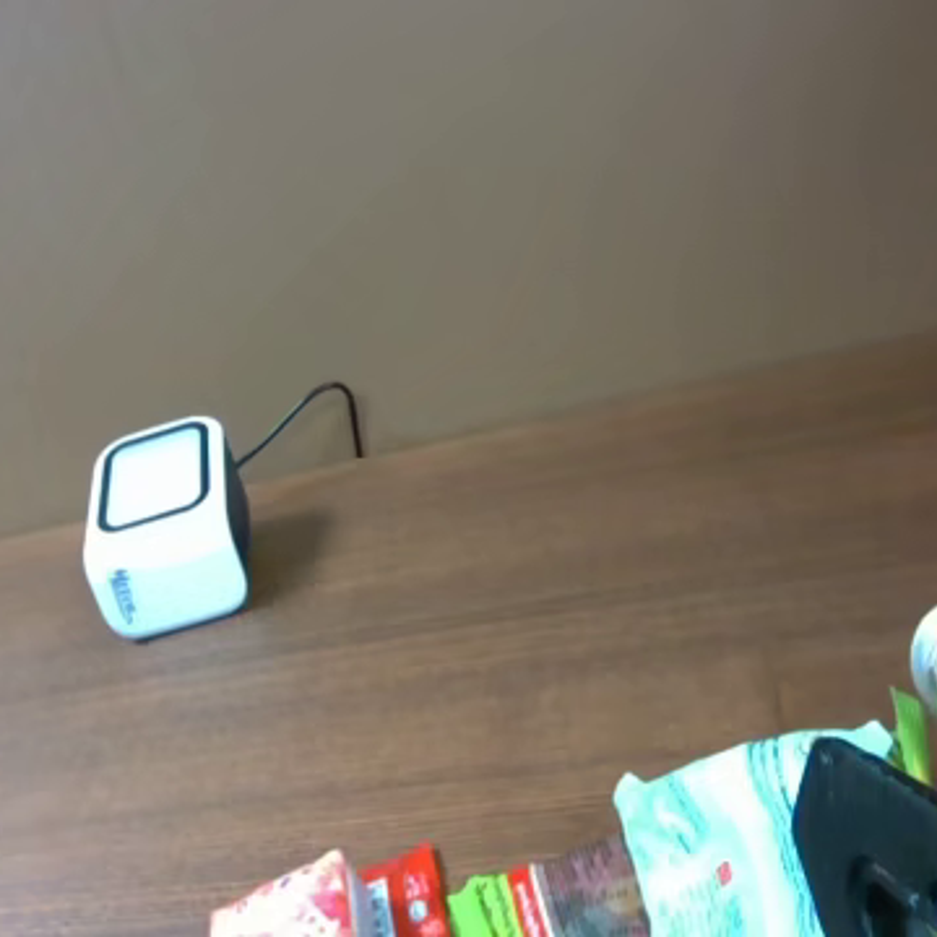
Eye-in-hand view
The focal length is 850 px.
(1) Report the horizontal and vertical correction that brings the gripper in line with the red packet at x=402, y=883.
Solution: Shift it 3mm to the right and 190mm down.
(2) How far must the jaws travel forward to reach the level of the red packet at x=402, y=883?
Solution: 141mm from the fingertips.
